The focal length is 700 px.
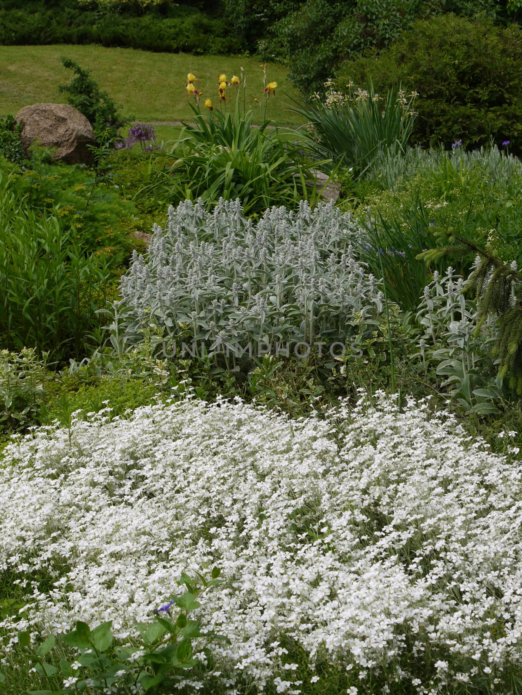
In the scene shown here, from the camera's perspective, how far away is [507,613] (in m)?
2.40

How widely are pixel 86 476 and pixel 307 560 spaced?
4.16ft

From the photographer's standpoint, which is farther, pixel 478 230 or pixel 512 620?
pixel 478 230

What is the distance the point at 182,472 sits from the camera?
11.6 ft

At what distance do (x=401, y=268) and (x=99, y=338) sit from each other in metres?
2.42

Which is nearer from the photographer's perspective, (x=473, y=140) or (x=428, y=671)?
(x=428, y=671)

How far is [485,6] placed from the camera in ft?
49.4

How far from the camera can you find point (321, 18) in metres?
15.9

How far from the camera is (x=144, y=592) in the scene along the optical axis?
2.64 meters

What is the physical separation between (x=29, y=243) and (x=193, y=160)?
10.4 feet

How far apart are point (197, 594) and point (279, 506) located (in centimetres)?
75

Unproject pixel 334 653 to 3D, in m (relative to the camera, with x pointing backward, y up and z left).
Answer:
(-2.41, -1.06, -0.25)

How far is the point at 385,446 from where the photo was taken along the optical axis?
354 cm

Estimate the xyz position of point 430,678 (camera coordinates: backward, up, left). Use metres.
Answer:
(-2.42, -1.15, -0.59)

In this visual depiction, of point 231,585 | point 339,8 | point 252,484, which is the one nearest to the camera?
point 231,585

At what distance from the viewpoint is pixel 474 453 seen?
348cm

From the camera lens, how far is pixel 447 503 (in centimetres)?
292

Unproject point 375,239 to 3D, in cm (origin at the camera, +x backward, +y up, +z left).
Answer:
(-542, 84, -89)

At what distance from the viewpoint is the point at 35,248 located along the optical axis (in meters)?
5.82

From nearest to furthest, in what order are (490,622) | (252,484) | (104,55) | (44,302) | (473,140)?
(490,622)
(252,484)
(44,302)
(473,140)
(104,55)

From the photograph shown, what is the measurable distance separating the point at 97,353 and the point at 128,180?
455 centimetres

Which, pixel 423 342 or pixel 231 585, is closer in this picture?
pixel 231 585

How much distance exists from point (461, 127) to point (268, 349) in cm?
705
